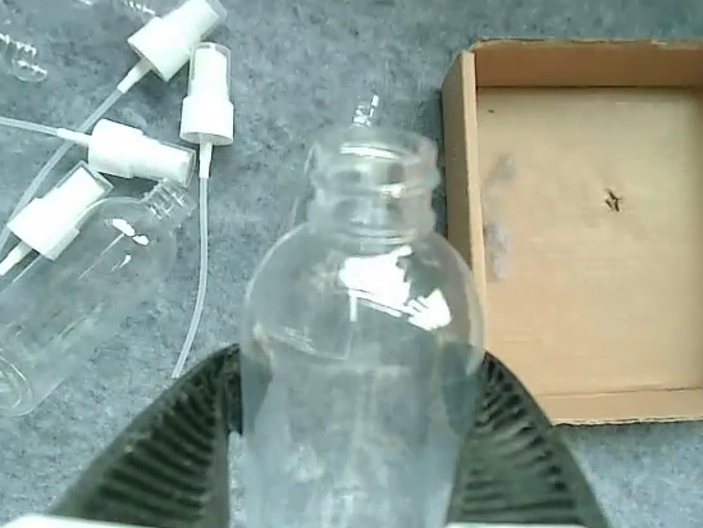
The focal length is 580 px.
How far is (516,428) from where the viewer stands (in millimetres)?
100

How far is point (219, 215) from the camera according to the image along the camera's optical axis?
0.261 metres

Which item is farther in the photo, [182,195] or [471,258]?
[182,195]

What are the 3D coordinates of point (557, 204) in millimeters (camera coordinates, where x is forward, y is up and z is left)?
(273, 28, -97)

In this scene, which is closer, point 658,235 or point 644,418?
point 644,418

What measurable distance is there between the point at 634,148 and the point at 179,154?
21.2cm

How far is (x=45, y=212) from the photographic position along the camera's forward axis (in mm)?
237

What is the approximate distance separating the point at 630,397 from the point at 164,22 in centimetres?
26.1

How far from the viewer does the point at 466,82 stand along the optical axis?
0.763ft

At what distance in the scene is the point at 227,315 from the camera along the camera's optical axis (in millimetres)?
259

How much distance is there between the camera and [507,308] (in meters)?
0.268

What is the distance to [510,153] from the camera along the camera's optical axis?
0.893 feet

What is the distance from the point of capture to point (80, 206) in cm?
24.5

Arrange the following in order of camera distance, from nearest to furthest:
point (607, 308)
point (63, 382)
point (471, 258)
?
point (471, 258) < point (63, 382) < point (607, 308)

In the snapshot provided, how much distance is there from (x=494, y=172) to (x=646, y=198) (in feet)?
0.243

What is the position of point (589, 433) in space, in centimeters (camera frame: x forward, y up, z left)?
(27.1, -7.8, -11.0)

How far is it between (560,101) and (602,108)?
21mm

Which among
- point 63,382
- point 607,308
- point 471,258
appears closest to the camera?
point 471,258

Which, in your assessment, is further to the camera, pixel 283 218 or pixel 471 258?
pixel 283 218

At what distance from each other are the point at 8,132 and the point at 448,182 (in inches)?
7.80

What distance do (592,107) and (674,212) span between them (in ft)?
0.208

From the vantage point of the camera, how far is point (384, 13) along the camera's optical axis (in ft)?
0.896

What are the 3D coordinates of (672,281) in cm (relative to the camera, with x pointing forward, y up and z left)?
(27.7, -0.8, -15.2)
